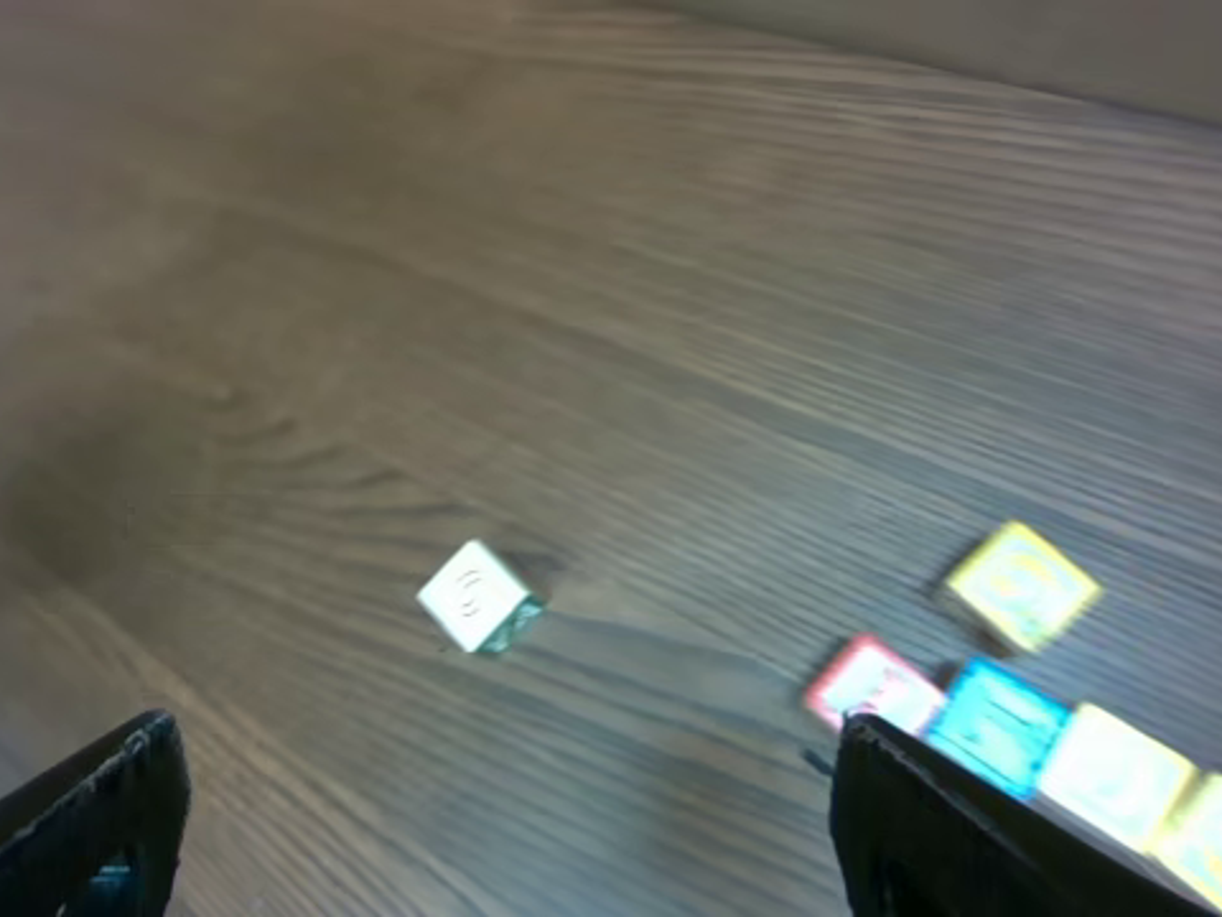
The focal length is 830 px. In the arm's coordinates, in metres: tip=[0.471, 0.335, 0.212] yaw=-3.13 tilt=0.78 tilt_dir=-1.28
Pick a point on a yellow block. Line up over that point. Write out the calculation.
Yellow block: at (1017, 584)
Going straight down, the gripper lands at: (668, 737)
Offset right in the picture: about 0.110 m
Offset up in the picture: about 0.046 m
Picture right, in the arm's axes = (cos(yaw), sin(yaw)) = (cos(-3.13), sin(-3.13)) = (-1.000, -0.012)
Picture up, in the arm's axes = (-sin(yaw), cos(yaw)) = (0.012, -1.000)
Move = offset right * picture right + offset up * picture up = 0.110 * (-1.000, -0.012) + 0.046 * (0.012, -1.000) = (-0.109, -0.047) m
Goal = tip + move = (0.471, 0.335) + (-0.109, -0.047) = (0.362, 0.288) m
Distance to move = sqrt((-0.109)^2 + (-0.047)^2) = 0.119 m
Lined up before moving (within 0.02 m)? 0.119 >= 0.02, so no
